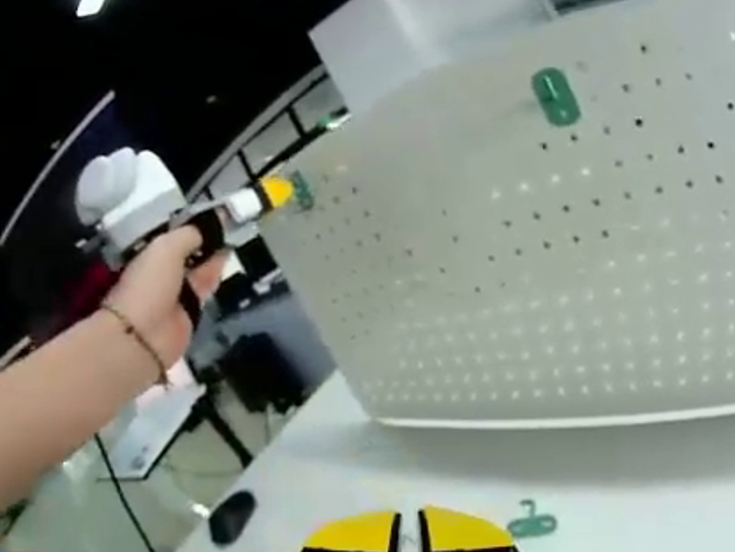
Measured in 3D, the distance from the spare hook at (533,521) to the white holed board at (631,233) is 25.0cm.
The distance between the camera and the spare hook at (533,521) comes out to 23.9cm.
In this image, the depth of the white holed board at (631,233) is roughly 23.2cm.
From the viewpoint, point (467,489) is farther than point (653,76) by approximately 15.6cm.
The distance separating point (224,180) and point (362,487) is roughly 514.6cm.
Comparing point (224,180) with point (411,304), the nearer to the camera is point (411,304).
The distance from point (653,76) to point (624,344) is 22.8cm.
